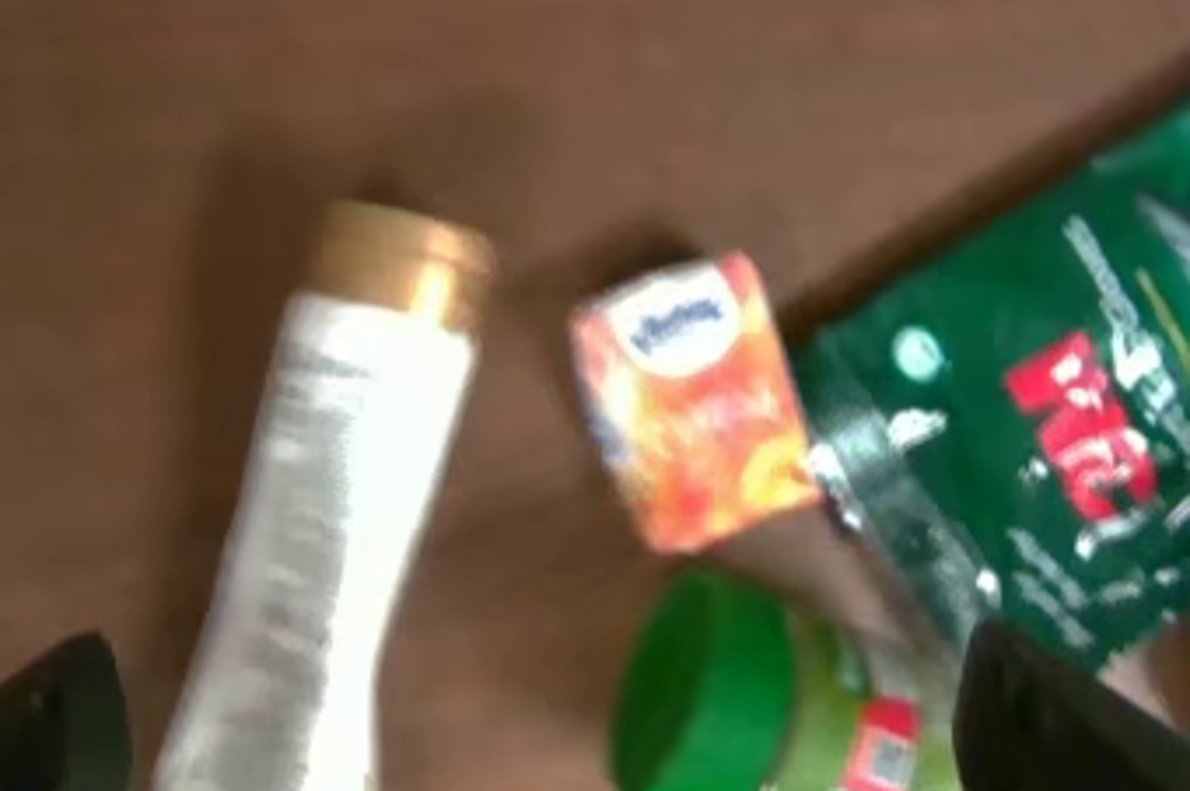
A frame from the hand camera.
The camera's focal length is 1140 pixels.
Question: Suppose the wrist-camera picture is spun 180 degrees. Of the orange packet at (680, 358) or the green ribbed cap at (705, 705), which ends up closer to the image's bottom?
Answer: The orange packet.

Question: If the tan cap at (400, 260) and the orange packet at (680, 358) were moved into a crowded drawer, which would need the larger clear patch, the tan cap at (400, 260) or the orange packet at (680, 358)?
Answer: The orange packet.

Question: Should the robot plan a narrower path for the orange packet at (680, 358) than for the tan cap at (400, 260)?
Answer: No.

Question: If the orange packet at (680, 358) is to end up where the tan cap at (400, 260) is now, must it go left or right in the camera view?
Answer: Left.

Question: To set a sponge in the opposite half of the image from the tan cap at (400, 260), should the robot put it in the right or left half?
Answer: Right.

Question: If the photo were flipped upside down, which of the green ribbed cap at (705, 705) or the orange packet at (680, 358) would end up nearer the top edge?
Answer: The green ribbed cap.

